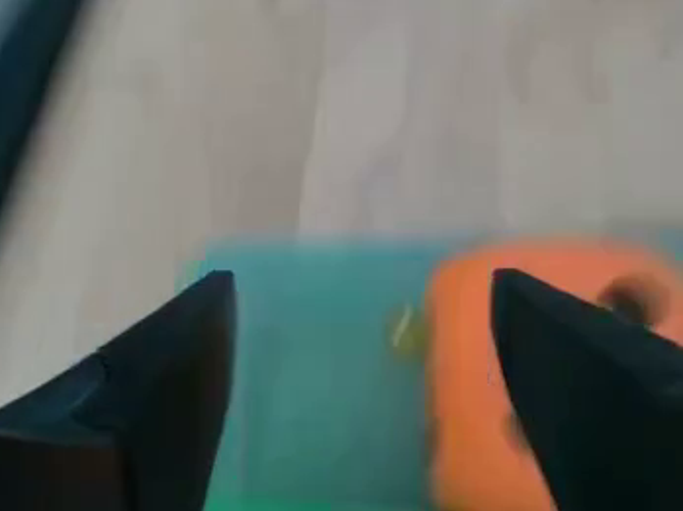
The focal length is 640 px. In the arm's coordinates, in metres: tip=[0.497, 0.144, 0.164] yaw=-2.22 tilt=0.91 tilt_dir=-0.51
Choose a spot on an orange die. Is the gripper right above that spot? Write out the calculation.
Orange die: pixel (472, 390)
Going straight down, the gripper lands at: (406, 442)
Error right in the picture ≈ 0.021 m
Error up in the picture ≈ -0.001 m
Picture right, in the arm's axes = (cos(yaw), sin(yaw)) = (cos(-2.22), sin(-2.22)) = (-0.605, -0.797)
Picture up, in the arm's axes = (-sin(yaw), cos(yaw)) = (0.797, -0.605)
Move = error right * picture right + error up * picture up = 0.021 * (-0.605, -0.797) + (-0.001) * (0.797, -0.605) = (-0.014, -0.016) m
Goal = tip + move = (0.497, 0.144) + (-0.014, -0.016) = (0.483, 0.128) m
Length of the move = sqrt((-0.014)^2 + (-0.016)^2) = 0.021 m
Lined up (within 0.02 m)? 0.021 >= 0.02, so no
